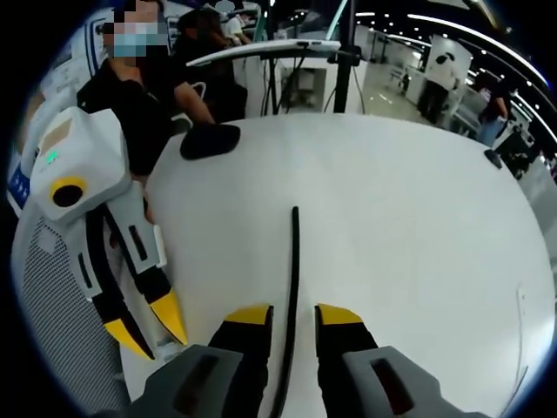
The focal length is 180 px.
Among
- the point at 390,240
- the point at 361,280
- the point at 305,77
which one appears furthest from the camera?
the point at 305,77

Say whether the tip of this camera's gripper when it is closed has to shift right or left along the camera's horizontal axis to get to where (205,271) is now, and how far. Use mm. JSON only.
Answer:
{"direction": "left", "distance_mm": 80}

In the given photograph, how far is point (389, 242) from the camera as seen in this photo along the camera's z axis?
0.169 m

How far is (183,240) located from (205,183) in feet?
0.270

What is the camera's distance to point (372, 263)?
15.8 centimetres

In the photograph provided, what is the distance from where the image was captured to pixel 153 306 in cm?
9.8

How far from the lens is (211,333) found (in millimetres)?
123

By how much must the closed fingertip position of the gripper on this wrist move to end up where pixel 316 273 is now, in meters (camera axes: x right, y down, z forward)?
(0.022, -0.012, 0.029)

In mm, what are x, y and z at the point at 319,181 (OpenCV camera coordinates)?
(39, -42, 215)

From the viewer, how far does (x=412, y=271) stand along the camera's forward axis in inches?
5.90

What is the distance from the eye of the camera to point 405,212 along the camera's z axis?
190 mm

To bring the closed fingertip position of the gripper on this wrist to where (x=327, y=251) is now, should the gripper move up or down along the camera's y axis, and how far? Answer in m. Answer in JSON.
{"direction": "up", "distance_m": 0.030}

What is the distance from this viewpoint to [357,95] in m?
1.485

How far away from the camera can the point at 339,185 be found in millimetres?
211

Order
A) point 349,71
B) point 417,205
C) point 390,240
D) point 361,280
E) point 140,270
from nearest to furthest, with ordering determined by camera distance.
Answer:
point 140,270 → point 361,280 → point 390,240 → point 417,205 → point 349,71

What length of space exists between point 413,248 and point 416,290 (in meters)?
0.047

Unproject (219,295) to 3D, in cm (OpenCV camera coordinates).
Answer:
(-5.8, 6.9, 14.3)

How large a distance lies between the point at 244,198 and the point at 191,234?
0.070 metres

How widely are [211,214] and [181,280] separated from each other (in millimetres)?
78

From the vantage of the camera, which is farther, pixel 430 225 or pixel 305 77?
pixel 305 77

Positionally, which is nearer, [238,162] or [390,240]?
[390,240]

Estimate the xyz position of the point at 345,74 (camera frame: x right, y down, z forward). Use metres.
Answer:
(0.153, -0.369, 0.355)

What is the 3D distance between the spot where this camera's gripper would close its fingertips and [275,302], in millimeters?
23

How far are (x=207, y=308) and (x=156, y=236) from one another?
0.076 metres

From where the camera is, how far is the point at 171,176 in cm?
23.0

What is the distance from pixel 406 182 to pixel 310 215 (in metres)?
0.156

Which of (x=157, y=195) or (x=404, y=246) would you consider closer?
(x=404, y=246)
